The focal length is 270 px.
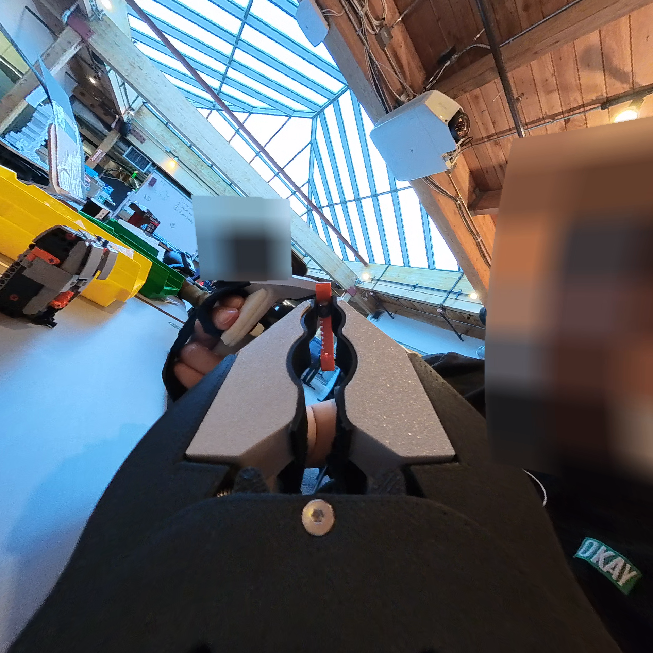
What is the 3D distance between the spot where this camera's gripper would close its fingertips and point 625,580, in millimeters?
308

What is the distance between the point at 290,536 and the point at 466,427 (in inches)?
1.93

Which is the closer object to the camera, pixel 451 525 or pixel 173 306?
pixel 451 525

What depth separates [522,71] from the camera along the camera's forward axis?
6.747ft

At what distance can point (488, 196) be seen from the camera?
308.9 cm

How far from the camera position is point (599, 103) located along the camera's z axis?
1.97 m

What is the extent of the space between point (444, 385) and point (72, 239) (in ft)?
1.34

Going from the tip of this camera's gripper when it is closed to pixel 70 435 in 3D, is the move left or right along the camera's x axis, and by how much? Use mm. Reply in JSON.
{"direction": "left", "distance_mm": 198}

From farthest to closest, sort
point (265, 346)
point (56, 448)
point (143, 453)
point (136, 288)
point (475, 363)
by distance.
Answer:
point (136, 288), point (475, 363), point (56, 448), point (265, 346), point (143, 453)

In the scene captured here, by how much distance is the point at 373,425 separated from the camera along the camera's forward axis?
71 mm

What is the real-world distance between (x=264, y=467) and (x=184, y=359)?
192mm

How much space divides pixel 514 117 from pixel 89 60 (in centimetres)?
711.4

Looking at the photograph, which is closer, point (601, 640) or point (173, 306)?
point (601, 640)

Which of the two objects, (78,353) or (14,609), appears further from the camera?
(78,353)

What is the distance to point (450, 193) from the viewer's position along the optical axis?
295.9 cm

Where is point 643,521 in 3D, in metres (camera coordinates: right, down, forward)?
(0.251, 0.154, 0.217)

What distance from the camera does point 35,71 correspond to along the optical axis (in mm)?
1006

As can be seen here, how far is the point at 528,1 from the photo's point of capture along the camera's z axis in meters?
1.74

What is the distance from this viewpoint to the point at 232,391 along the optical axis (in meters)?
0.08

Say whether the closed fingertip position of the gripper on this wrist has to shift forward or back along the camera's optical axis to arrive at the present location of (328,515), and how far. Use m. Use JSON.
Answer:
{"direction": "back", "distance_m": 0.101}

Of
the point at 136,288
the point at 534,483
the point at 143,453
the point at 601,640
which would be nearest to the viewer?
the point at 601,640

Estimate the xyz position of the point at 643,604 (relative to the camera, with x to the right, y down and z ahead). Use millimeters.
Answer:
(222, 195, 192)

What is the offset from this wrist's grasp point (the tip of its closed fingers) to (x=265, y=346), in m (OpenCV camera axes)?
(-0.022, 0.022, -0.053)

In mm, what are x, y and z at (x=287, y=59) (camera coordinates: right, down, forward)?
(-668, -4586, 4703)

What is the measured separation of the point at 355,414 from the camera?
7.4 cm

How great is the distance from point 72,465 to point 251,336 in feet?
0.52

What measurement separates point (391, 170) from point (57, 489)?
2.91 meters
